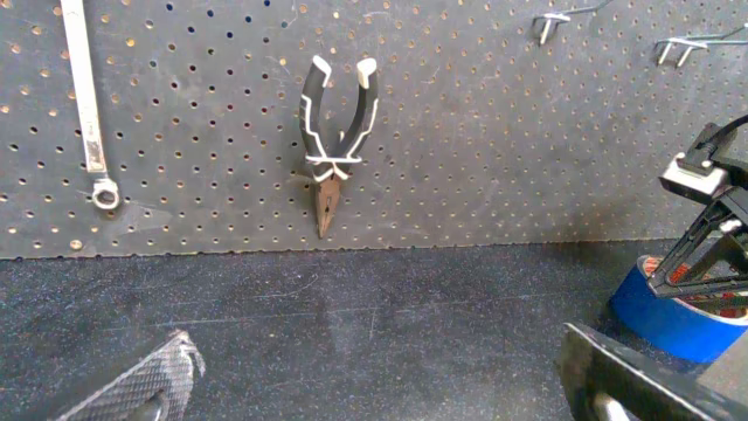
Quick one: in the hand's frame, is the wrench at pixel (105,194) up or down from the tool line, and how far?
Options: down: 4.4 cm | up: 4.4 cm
down: 4.4 cm
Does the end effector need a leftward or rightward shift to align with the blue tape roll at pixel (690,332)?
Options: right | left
right
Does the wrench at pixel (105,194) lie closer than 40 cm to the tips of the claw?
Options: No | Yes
Yes
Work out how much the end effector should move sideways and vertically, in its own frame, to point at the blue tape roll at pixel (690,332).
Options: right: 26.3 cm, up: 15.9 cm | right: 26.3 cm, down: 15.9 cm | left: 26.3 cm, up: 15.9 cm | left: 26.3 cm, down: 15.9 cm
right: 26.3 cm, down: 15.9 cm
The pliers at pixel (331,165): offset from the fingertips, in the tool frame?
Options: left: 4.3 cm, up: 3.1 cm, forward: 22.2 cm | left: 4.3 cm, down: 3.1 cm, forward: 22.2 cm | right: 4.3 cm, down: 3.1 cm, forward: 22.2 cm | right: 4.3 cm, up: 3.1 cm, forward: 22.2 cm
left: 4.3 cm, down: 3.1 cm, forward: 22.2 cm
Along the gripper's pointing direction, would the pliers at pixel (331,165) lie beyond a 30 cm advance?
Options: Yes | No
No
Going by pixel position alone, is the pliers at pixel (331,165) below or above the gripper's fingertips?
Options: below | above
above
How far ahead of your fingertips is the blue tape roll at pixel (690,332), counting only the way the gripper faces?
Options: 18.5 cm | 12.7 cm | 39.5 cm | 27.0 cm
18.5 cm
